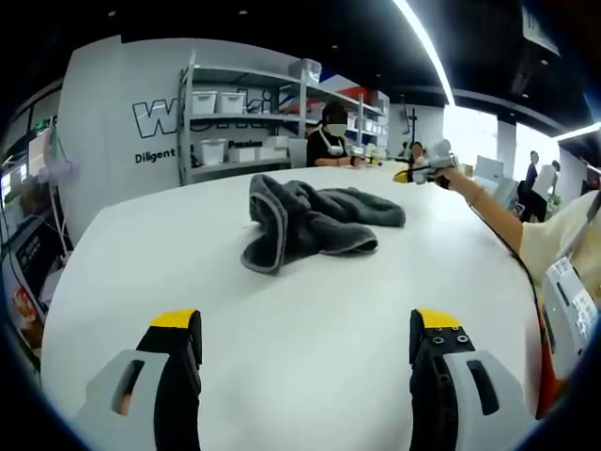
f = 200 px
(1) Guess how far the grey towel at (306, 222) is from the lens. Report lengths in centimetres.
Solution: The grey towel at (306, 222) is at a depth of 30.0 centimeters.
(2) How distant is the grey towel at (306, 222) from the spot at (196, 130), in centimetres?
Solution: As the crow flies, the spot at (196, 130) to the grey towel at (306, 222) is 250.9 centimeters.
(3) Given 20 centimeters, is the spot at (433, 214) nearer the camera than that?
Solution: nope
(4) Has the spot at (254, 137) got more than 360 centimeters of space between it and the camera?
Solution: nope
(5) Who's closer to the camera, the spot at (213, 209) or the spot at (196, 130)?
Solution: Looking at the spot at (213, 209) and the spot at (196, 130), what sits nearer the lens is the spot at (213, 209).
(6) what is distance between the spot at (303, 323) and the spot at (269, 101)
Report lengths in centimetres.
Solution: The direct distance between the spot at (303, 323) and the spot at (269, 101) works out to 319.4 centimeters.
(7) depth of the spot at (303, 323)
Report lengths in centimetres.
Solution: The distance from the camera to the spot at (303, 323) is 18.6 centimeters.
(8) i need the depth for the spot at (220, 102)
Report lengths in centimetres.
Solution: The scene depth at the spot at (220, 102) is 164.9 centimeters.
